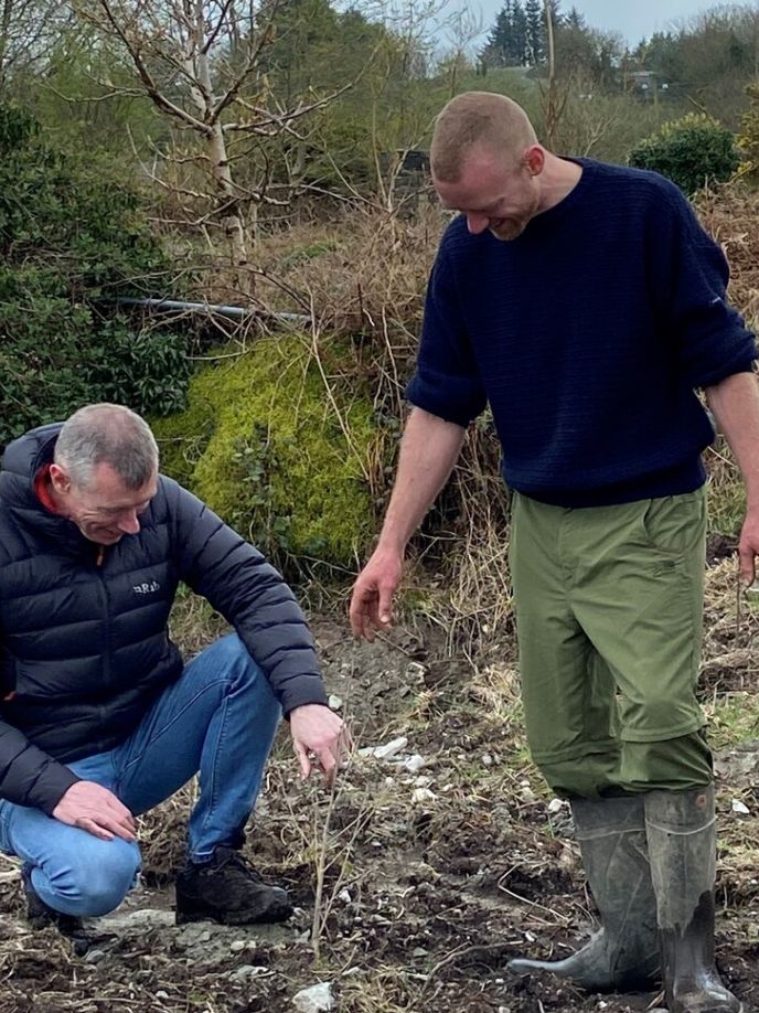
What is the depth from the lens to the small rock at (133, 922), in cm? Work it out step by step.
Edges: (92, 927), (174, 916)
True size across the line of sight ≈ 23.1 cm
Size in the image = √((174 − 92)² + (927 − 916)²) = 83 px
Focal length ≈ 1500 px
Depth = focal length × true size ÷ size in the image = 1500 × 23.1 ÷ 83 = 417.5 cm
